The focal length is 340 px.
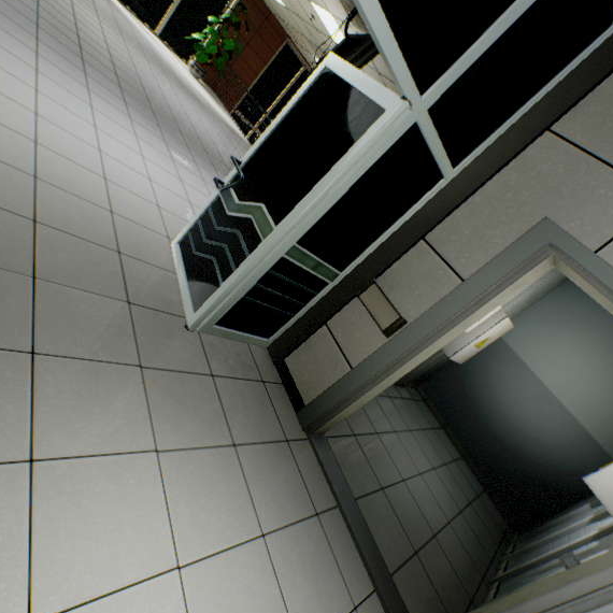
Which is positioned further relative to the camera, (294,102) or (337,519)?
(294,102)

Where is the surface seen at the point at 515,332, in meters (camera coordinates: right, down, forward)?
(3.26, 0.41, 5.25)

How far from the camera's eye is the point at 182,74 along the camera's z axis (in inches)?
401

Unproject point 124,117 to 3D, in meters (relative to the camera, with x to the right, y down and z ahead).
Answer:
(-2.27, -2.35, 4.39)

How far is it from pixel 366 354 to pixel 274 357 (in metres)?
0.88

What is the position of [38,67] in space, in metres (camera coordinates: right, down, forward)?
(-2.70, -2.41, 3.58)

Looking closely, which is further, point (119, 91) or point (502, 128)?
point (119, 91)

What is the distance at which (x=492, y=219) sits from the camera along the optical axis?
2.25m

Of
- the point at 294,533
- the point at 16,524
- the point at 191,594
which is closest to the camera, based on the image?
the point at 16,524

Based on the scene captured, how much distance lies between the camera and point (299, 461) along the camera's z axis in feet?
7.84

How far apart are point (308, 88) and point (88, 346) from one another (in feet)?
7.32

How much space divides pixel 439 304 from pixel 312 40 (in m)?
10.9

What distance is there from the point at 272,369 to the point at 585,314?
4669 mm

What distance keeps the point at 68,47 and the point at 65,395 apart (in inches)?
207

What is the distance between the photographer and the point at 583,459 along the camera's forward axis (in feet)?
14.5

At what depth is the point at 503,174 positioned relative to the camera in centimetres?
228

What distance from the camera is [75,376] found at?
64.7 inches

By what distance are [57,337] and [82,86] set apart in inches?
151

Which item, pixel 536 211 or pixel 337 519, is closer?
pixel 536 211

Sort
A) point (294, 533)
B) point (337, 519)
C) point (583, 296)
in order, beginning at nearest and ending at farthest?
point (294, 533)
point (337, 519)
point (583, 296)

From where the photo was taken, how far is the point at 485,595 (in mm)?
2977

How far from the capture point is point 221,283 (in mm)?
2405

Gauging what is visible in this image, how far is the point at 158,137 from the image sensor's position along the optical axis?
4.87 meters
